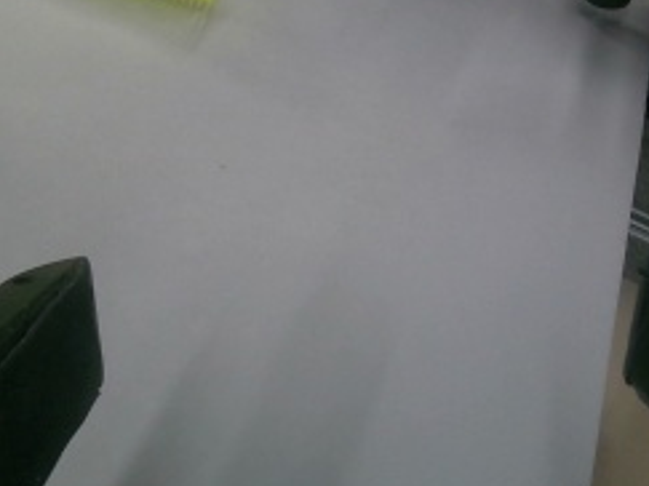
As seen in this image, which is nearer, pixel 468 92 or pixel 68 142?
pixel 68 142

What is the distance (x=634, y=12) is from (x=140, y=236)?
0.986 ft

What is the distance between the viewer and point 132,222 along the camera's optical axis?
0.536ft

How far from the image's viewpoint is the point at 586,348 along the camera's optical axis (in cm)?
17.6

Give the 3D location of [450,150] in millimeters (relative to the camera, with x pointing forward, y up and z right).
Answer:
(215, 34, 46)

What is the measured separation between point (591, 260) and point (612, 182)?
46mm

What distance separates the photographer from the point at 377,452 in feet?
0.463

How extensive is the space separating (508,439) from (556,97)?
16.2 centimetres

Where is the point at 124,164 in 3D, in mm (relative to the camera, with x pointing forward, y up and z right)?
(176, 24, -62)

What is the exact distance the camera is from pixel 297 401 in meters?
0.144

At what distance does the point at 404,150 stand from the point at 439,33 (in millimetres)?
84

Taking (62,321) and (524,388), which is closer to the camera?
(62,321)

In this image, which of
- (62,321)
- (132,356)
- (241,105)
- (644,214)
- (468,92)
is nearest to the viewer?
(62,321)

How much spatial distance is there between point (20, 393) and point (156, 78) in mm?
157

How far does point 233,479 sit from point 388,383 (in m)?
0.047

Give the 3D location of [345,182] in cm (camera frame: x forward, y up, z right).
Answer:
(19.3, 2.0, 0.7)

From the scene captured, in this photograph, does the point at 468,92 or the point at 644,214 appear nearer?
the point at 468,92

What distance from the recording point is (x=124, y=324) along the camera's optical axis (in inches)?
5.70

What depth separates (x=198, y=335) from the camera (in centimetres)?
14.8

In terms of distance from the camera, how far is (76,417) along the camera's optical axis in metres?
0.080

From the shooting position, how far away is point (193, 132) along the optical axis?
0.190 metres

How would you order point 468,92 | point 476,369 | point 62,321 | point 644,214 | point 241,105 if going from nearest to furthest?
point 62,321 < point 476,369 < point 241,105 < point 468,92 < point 644,214

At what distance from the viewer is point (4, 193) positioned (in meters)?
0.159
